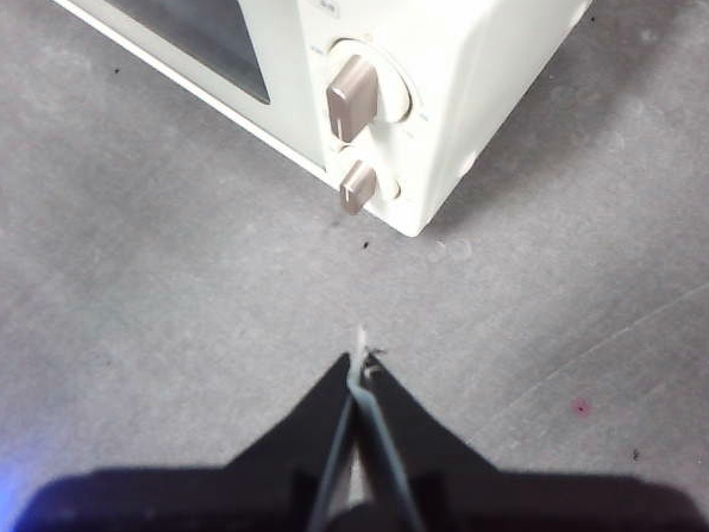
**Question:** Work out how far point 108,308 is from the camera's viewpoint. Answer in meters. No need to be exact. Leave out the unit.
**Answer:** 0.33

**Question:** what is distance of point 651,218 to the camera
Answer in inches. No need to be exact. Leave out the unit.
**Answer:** 13

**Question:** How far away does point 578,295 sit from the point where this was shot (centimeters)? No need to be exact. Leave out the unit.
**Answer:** 33

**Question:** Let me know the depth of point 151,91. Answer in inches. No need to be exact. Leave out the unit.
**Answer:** 15

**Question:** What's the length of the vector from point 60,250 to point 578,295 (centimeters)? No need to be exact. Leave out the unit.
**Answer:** 32

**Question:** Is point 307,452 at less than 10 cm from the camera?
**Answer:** Yes.

